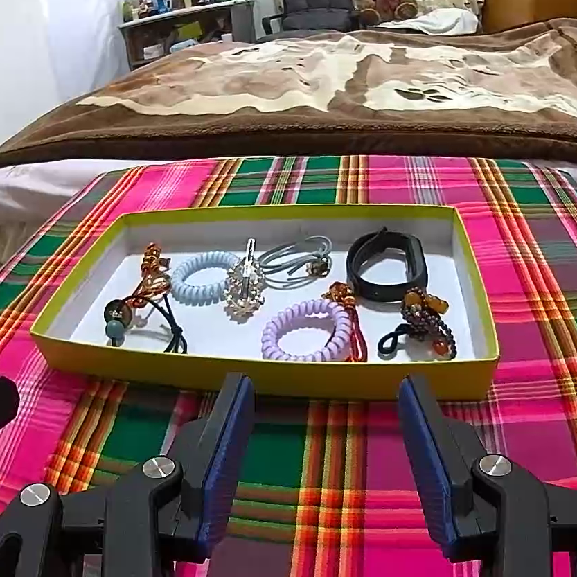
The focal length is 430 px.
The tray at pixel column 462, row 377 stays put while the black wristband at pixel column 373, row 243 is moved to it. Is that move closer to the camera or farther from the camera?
Closer

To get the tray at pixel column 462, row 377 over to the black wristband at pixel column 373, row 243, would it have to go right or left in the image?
Left

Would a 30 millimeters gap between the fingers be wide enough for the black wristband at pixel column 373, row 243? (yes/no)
No

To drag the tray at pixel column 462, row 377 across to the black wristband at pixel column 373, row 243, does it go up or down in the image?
Up

